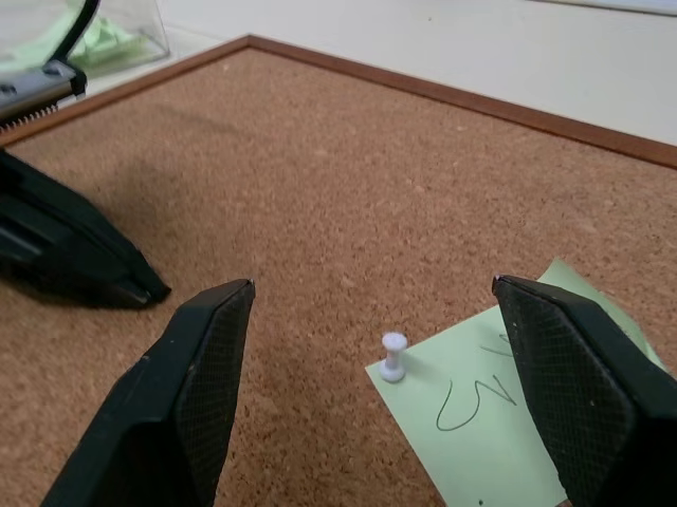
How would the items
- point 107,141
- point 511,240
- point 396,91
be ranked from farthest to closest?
point 396,91 → point 107,141 → point 511,240

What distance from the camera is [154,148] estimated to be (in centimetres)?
21.4

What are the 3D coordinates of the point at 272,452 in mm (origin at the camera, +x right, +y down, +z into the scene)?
(-15, 50, 104)

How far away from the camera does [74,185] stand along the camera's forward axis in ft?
0.63

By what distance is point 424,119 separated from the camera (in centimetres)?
22.4

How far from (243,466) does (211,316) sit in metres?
0.05

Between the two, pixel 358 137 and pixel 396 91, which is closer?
pixel 358 137

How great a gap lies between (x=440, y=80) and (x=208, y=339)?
24.4 centimetres

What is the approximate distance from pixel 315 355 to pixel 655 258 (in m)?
0.12

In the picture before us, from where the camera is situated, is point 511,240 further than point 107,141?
No

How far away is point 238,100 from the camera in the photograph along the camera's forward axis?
0.816ft

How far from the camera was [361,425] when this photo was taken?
109mm

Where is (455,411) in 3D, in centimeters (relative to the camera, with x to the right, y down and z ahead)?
(3.3, 4.2, 11.0)

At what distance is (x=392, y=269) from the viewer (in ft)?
0.48

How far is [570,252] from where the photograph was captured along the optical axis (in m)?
0.15

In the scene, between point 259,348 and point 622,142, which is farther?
point 622,142

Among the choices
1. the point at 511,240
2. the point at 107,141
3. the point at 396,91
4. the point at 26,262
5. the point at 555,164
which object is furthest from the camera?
the point at 396,91

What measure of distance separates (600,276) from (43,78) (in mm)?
215

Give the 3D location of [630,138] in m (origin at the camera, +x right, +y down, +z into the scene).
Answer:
(0.143, -0.055, 0.196)

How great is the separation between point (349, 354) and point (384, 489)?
0.124 ft

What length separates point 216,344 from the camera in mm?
75

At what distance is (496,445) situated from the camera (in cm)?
10.3

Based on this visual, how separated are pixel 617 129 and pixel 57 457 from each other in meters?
0.27
